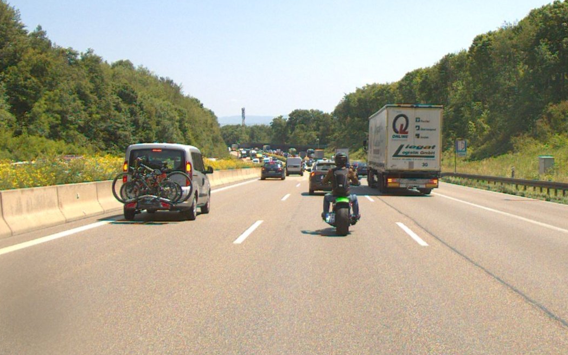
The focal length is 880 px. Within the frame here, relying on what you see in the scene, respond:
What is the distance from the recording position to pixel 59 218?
20.1 m

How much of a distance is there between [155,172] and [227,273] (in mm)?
9612

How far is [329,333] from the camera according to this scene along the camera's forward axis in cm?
773

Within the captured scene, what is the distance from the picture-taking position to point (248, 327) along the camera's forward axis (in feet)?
26.4

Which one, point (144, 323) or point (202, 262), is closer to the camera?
point (144, 323)

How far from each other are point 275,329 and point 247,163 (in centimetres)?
6951

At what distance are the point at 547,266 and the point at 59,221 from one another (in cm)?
1146

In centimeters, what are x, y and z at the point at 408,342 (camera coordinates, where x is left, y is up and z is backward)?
(-105, -133, -739)

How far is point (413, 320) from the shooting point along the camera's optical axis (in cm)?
840

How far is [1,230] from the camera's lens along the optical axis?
16.6 m

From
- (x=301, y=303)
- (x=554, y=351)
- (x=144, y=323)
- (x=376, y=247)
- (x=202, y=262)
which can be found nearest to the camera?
(x=554, y=351)

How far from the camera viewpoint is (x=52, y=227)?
19227 mm

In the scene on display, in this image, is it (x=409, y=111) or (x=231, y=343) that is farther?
(x=409, y=111)

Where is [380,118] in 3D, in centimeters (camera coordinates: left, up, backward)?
(-494, 289, -4485)

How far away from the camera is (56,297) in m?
9.78

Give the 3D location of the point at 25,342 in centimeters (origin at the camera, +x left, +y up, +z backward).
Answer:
(212, -129, -740)

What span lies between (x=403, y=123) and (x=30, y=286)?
29892 millimetres

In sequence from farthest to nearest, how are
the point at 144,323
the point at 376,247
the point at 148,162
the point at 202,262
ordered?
the point at 148,162, the point at 376,247, the point at 202,262, the point at 144,323

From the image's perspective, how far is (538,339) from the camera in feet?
24.2

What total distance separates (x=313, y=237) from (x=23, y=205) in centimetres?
596

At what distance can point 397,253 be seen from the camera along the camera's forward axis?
14577 mm

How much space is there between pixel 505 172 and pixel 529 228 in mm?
37149

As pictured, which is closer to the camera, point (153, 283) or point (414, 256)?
point (153, 283)
